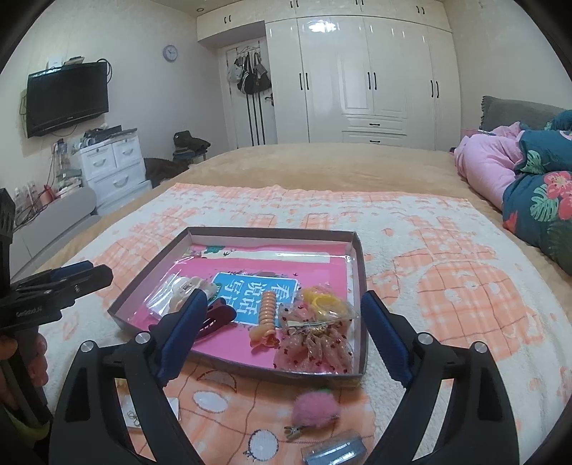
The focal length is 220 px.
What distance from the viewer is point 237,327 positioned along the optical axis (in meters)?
0.23

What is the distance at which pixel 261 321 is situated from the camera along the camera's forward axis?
221 mm

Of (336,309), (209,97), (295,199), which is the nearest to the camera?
(336,309)

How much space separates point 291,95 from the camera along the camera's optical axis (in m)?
2.22

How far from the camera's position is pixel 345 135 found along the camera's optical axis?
2.31 meters

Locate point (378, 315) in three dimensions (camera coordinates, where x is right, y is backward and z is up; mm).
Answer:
(44, -90, -37)

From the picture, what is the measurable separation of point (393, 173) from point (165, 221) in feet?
2.59

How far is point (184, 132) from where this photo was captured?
2.19 meters

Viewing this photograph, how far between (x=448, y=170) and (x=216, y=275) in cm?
112.4

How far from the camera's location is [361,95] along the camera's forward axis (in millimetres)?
2018

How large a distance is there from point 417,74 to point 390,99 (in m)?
0.52

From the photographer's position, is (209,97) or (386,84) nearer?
(386,84)

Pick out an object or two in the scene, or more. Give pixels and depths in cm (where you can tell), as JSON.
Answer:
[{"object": "pink pompom clip", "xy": [312, 411], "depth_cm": 12.2}, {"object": "wall TV", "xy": [68, 98]}, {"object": "white wardrobe", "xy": [368, 71], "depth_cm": 183.7}, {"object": "orange spiral clip", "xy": [266, 316], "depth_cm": 22.6}]

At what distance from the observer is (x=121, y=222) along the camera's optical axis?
52.4 cm

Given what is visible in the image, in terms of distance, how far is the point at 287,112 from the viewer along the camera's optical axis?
2.34 meters

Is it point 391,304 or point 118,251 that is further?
point 118,251

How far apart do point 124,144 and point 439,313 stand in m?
1.85

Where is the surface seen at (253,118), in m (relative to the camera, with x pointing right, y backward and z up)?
(-0.453, -2.950, 1.754)
